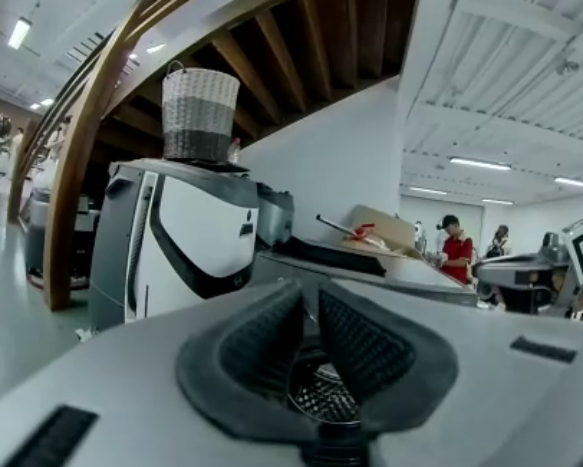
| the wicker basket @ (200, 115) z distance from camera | 0.85 m |
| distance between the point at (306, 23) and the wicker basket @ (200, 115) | 0.87 m |
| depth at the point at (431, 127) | 2.72 m |
